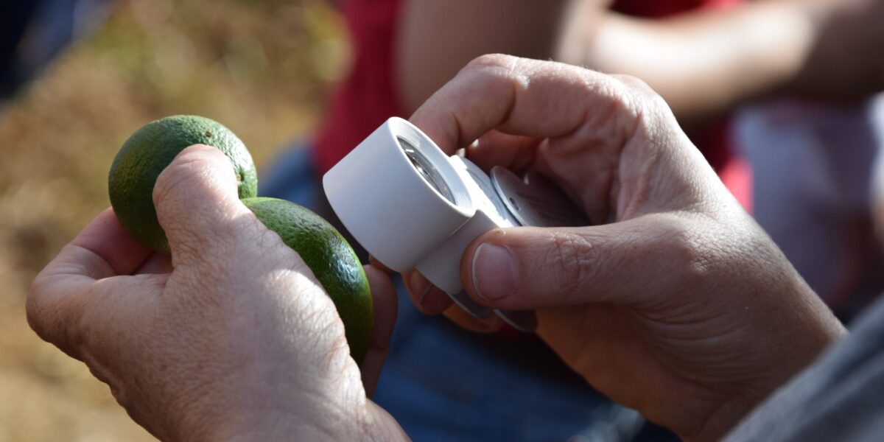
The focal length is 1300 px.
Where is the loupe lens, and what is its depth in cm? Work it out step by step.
Pixel: (426, 169)
Edges: (398, 137), (456, 203)
Apparent span = √((456 - 398)² + (203 - 137)²) = 88 px
Actual span ≈ 2.3 cm
Distance = focal length × actual span / apparent span = 1300 × 2.3 / 88 = 34.0 cm
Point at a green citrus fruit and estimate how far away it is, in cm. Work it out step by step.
Pixel: (323, 264)
Edges: (274, 198), (370, 339)
Apparent span = √((370 - 274)² + (339 - 198)²) = 171 px
Actual span ≈ 4.4 cm
Distance = focal length × actual span / apparent span = 1300 × 4.4 / 171 = 33.5 cm
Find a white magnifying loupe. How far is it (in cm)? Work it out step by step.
Pixel: (437, 208)
Edges: (325, 173), (585, 224)
Apparent span = √((585 - 325)² + (224 - 173)²) = 265 px
Actual span ≈ 6.7 cm
Distance = focal length × actual span / apparent span = 1300 × 6.7 / 265 = 32.9 cm
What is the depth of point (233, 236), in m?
0.304
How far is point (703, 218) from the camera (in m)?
0.344
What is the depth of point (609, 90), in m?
0.363
